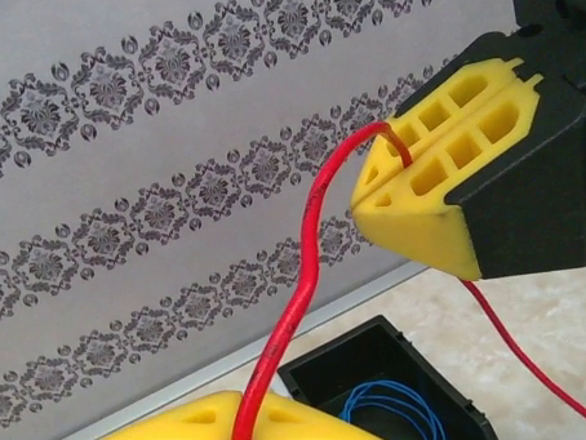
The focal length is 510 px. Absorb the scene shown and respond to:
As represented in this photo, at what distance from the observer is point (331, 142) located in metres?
0.557

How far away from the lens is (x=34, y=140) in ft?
1.331

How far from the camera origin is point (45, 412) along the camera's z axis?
53.8 centimetres

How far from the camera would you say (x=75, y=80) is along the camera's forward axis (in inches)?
15.80

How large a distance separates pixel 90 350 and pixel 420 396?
0.341m

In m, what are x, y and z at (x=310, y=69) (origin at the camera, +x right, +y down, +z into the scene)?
(0.016, -0.147, 0.503)

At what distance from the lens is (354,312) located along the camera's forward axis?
627 mm

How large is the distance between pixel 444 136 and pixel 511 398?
1.435 feet

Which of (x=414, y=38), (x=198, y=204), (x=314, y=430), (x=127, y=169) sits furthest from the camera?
(x=414, y=38)

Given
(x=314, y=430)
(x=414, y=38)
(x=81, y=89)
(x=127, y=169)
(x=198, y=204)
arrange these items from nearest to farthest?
1. (x=314, y=430)
2. (x=81, y=89)
3. (x=127, y=169)
4. (x=198, y=204)
5. (x=414, y=38)

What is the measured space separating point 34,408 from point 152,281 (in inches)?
7.81

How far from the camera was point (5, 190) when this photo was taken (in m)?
0.412

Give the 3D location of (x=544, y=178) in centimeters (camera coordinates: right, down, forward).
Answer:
(6.3, -1.0, 13.4)

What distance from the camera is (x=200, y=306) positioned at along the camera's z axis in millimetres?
576

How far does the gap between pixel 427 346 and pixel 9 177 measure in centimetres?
45.4

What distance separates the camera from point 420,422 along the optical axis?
49.1cm

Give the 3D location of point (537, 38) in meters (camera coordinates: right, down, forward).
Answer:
(0.068, -0.051, 0.151)

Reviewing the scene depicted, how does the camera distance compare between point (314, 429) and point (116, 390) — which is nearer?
point (314, 429)

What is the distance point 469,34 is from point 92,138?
0.416 m

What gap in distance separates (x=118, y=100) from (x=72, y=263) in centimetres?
16.7

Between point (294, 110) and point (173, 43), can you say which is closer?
point (173, 43)

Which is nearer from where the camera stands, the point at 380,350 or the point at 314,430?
the point at 314,430

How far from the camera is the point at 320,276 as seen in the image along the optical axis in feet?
2.119
